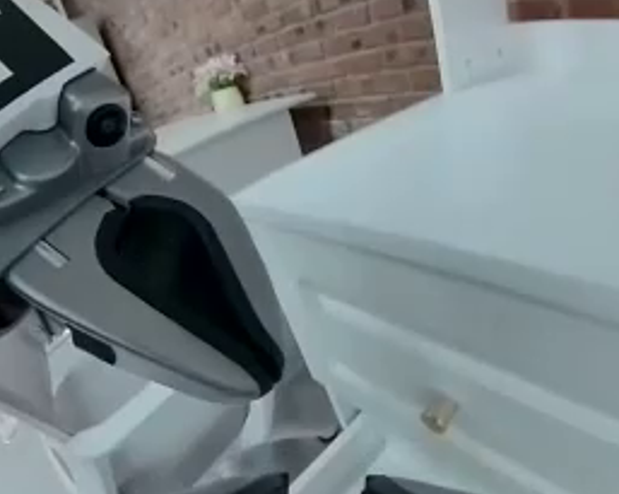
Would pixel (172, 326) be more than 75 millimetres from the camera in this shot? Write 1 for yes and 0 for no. 1
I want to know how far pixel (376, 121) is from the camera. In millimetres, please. 986 millimetres
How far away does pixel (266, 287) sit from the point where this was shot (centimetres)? 17.9 centimetres
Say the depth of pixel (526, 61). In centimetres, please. 56.2 centimetres
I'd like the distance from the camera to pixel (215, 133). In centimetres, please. 89.9 centimetres
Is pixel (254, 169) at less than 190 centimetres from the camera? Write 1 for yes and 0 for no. 1
